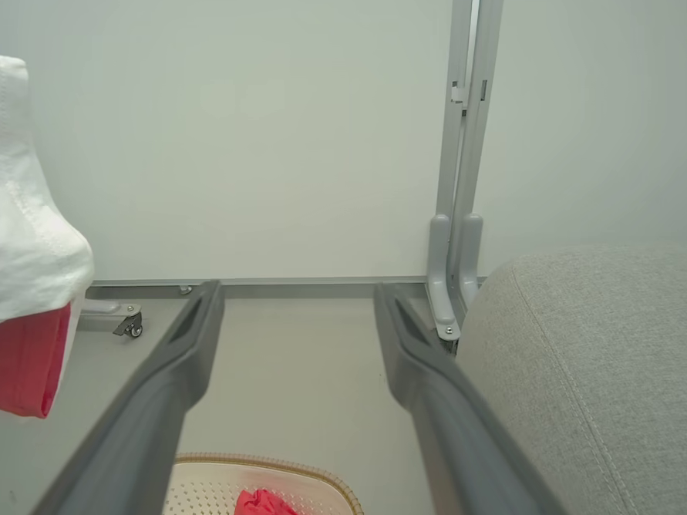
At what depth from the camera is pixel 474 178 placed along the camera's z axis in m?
0.807

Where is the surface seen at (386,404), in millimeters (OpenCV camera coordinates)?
(78, 270, 708)

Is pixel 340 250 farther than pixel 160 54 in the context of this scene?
Yes

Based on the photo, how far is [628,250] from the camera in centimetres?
47.5

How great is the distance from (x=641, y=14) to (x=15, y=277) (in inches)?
35.49

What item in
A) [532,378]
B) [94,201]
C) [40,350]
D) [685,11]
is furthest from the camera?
[94,201]

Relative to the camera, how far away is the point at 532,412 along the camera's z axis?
1.167 ft

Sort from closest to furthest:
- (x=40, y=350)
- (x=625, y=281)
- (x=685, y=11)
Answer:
1. (x=40, y=350)
2. (x=625, y=281)
3. (x=685, y=11)

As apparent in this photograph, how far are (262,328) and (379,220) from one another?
374 millimetres

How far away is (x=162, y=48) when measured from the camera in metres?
0.680

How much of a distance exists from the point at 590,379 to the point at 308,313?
2.190ft

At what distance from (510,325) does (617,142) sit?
53.7 cm

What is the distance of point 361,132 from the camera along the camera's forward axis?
76.5cm

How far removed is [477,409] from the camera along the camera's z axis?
0.240 ft

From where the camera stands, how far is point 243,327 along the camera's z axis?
2.952 feet

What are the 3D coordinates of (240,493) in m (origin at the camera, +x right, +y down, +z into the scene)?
(-0.135, 0.315, 0.481)

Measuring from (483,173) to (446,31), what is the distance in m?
0.273

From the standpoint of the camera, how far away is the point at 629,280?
0.420 meters

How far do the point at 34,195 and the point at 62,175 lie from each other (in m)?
0.817

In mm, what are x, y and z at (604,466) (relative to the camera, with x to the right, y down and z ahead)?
(181, 146, 285)

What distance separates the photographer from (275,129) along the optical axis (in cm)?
76.1

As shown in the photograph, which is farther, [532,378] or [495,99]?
[495,99]

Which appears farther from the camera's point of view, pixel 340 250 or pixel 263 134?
pixel 340 250
